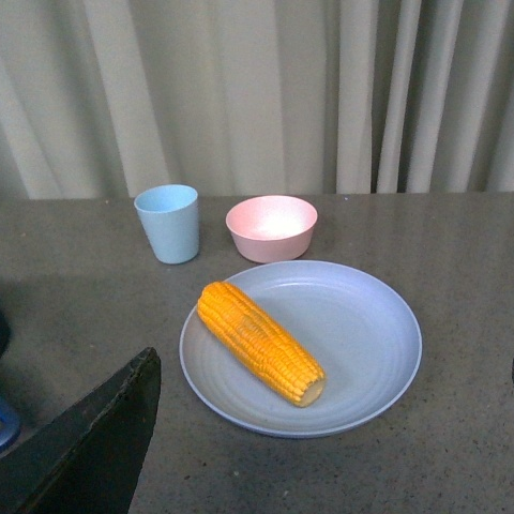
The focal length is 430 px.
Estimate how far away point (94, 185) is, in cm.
72.3
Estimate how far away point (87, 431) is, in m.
0.071
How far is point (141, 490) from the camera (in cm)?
30.7
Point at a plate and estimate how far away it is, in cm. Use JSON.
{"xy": [346, 316], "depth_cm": 45.7}
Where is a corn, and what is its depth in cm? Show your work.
Position in the image: (262, 345)
Edges: (242, 362), (279, 325)
Size in pixels = √((279 - 242)² + (362 - 325)²) = 52 px
Physical size ≈ 4.6 cm
Distance = focal length × physical size / size in pixels = 430 × 4.6 / 52 = 38.0 cm
